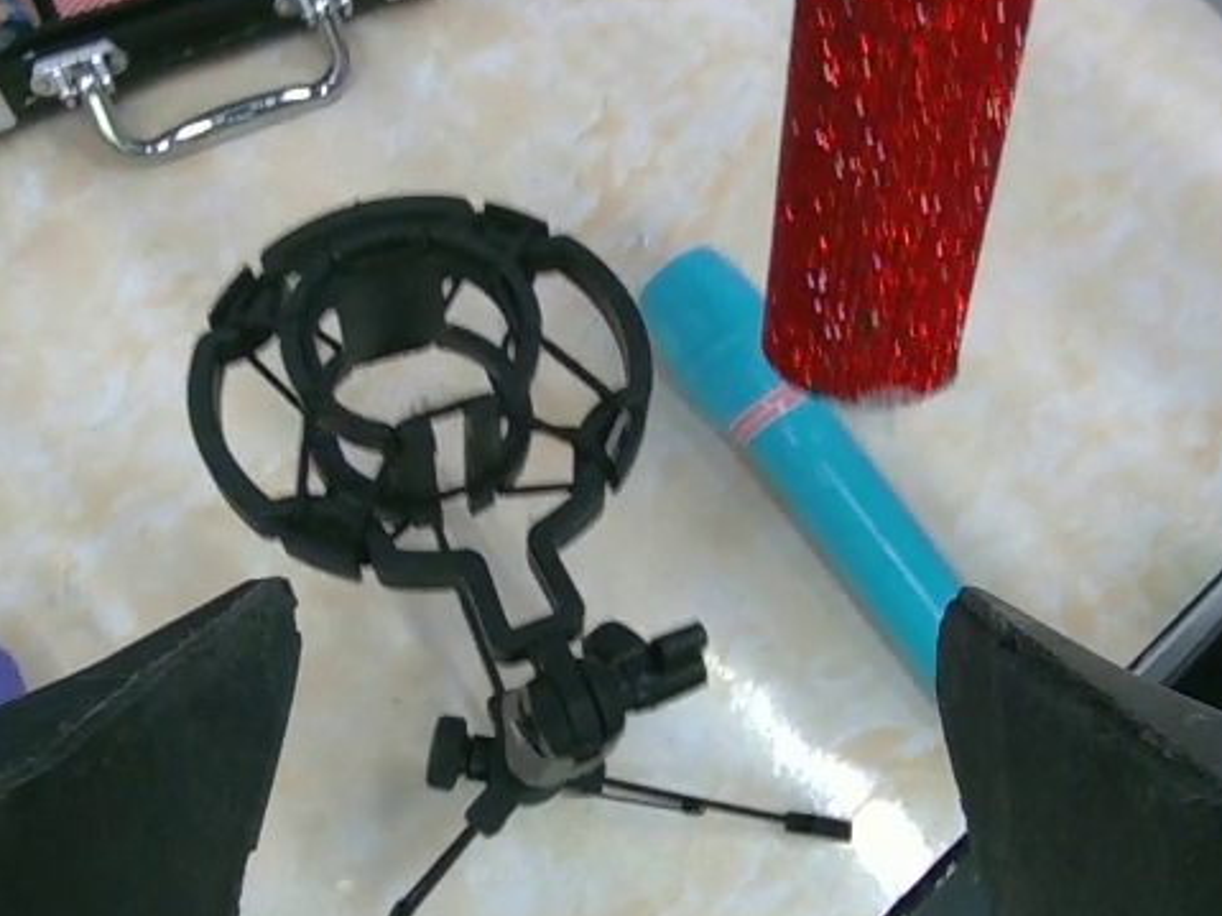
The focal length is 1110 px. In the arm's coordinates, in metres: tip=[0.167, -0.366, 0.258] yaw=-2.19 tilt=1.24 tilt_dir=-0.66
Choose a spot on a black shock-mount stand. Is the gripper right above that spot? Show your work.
Black shock-mount stand: at (343, 304)
Where the gripper would land: (570, 681)
Gap right in the picture ≈ -0.048 m
Gap up in the picture ≈ 0.083 m
Picture right, in the arm's axes = (cos(yaw), sin(yaw)) = (cos(-2.19), sin(-2.19)) = (-0.580, -0.814)
Picture up, in the arm's axes = (-sin(yaw), cos(yaw)) = (0.814, -0.580)
Move = gap right * picture right + gap up * picture up = -0.048 * (-0.580, -0.814) + 0.083 * (0.814, -0.580) = (0.095, -0.009) m
Target = tip + move = (0.167, -0.366) + (0.095, -0.009) = (0.262, -0.375) m
Distance to move = sqrt(0.095^2 + (-0.009)^2) = 0.095 m
Lined up (within 0.02 m)? 0.095 >= 0.02, so no
